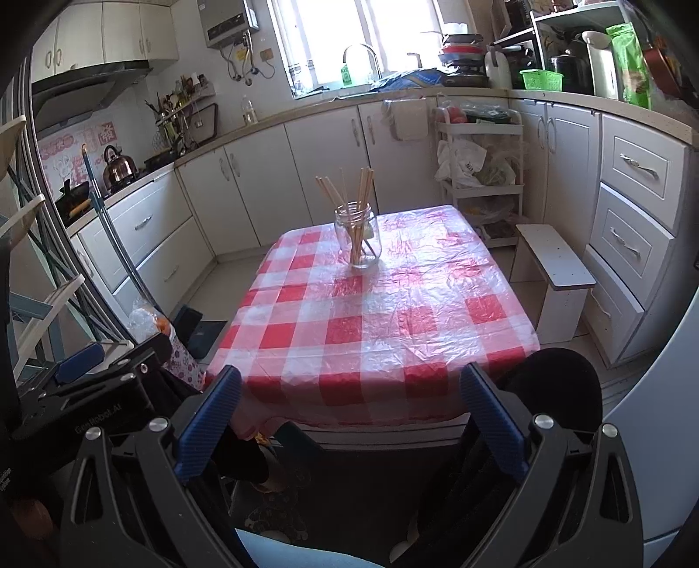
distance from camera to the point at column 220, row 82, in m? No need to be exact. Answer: Around 1.29 m.
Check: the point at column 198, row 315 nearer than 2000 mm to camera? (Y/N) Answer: Y.
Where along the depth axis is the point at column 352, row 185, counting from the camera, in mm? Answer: Approximately 1285 mm.
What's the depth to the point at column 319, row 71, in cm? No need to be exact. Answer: The camera is 135 cm from the point at column 319, row 71.
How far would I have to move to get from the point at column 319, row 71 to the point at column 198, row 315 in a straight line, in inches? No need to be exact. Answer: They're about 66 in apart.
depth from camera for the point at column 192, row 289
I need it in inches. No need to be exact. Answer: About 56 in from the camera.
